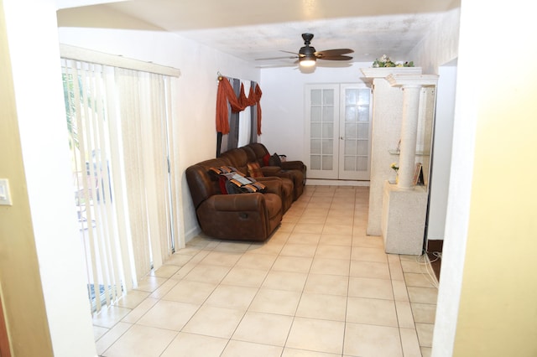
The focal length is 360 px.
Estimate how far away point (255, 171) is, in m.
6.082
